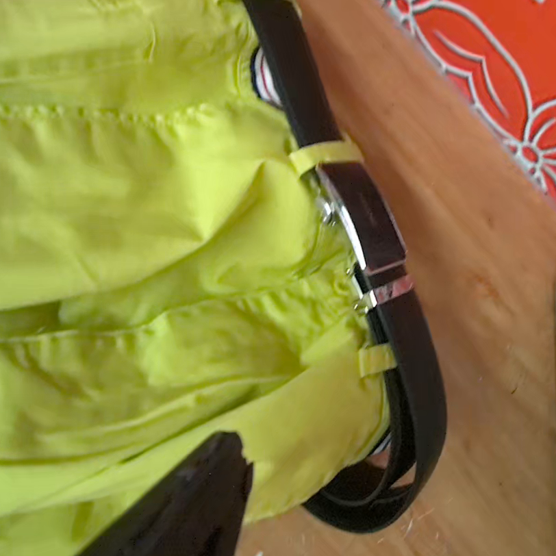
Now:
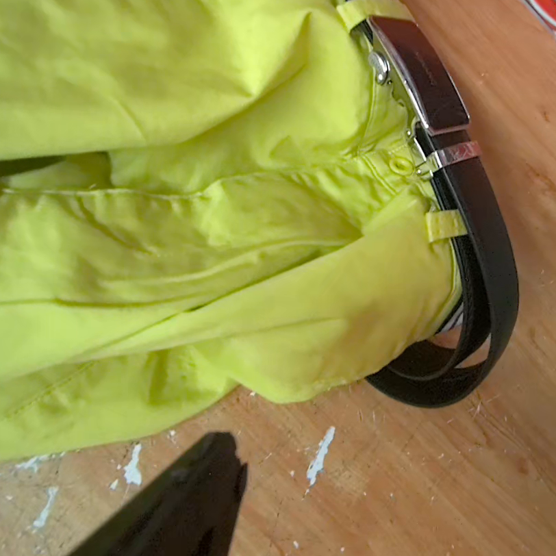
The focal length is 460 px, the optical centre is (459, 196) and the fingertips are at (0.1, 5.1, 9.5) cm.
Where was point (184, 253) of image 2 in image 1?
[123, 396]
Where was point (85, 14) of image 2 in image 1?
[53, 170]
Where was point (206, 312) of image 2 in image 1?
[137, 463]
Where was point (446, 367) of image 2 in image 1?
[377, 491]
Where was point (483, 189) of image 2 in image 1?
[415, 320]
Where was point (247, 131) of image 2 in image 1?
[198, 261]
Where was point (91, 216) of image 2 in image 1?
[35, 364]
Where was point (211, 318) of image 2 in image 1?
[141, 468]
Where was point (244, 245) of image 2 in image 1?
[182, 385]
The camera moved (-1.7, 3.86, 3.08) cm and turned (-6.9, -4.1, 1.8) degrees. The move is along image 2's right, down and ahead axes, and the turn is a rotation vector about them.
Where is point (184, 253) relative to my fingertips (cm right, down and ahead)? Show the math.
In image 1: (123, 396)
Lens distortion: small, but non-square pixels can throw off triangulation
Depth ~ 18.7 cm
Right of the camera = (x - centre x) * depth / focal length = (184 - 459) * 18.7 / 460 = -11.2 cm
Down from the camera = (y - centre y) * depth / focal length = (253 - 196) * 18.7 / 460 = 2.3 cm
Offset = (right, down, depth) - fingertips = (-11.2, 2.3, 18.7) - (0.1, 5.1, 9.5) = (-11.3, -2.8, 9.2) cm
Is that point where the fingertips would close? no
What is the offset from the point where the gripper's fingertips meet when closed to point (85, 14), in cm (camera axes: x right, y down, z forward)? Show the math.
In image 1: (53, 170)
Lens distortion: small, but non-square pixels can throw off triangulation
Depth ~ 18.9 cm
Right of the camera ~ -15.4 cm
Down from the camera ~ -7.0 cm
Offset = (right, down, depth) - fingertips = (-15.4, -7.0, 18.9) - (0.1, 5.1, 9.5) = (-15.5, -12.1, 9.4) cm
Is that point where the fingertips would close? no
